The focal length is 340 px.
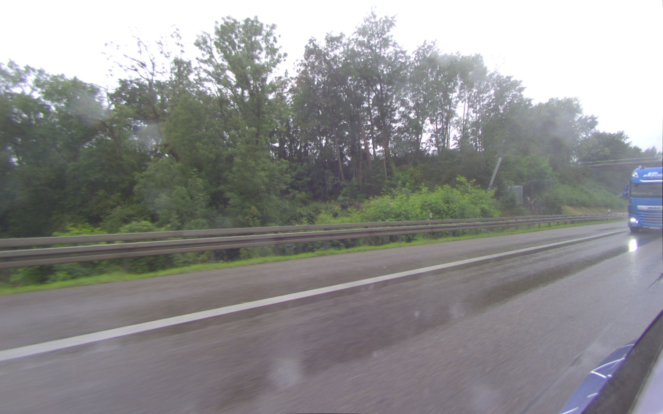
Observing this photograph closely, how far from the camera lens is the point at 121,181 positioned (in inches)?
1689

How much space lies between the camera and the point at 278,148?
5770cm

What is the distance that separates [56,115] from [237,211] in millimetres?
26730

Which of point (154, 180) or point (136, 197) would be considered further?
point (136, 197)

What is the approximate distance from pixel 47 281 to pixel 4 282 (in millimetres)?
5432

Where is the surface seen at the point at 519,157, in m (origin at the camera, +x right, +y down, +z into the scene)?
(23.82, -5.39, 42.49)

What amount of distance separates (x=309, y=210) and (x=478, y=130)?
27.2m

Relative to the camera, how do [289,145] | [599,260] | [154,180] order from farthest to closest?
[289,145]
[154,180]
[599,260]

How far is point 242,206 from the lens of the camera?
21730mm

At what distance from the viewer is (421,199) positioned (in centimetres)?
2311

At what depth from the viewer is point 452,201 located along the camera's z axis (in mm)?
22847

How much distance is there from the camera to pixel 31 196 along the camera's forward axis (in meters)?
38.5

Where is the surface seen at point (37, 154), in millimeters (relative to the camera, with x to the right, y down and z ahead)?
(-36221, -5905, 42912)

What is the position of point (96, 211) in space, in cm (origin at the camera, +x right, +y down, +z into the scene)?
(-2597, 94, 3858)

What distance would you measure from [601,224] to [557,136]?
1555 inches

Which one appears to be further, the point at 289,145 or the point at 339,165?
the point at 289,145

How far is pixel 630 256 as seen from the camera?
10319 millimetres

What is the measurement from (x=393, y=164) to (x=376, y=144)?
5.29m

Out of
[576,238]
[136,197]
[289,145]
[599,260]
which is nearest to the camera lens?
[599,260]

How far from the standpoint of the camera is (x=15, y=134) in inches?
1613

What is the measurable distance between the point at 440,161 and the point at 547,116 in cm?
2360

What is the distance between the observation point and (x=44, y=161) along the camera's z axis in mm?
43677

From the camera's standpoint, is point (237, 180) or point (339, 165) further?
point (339, 165)
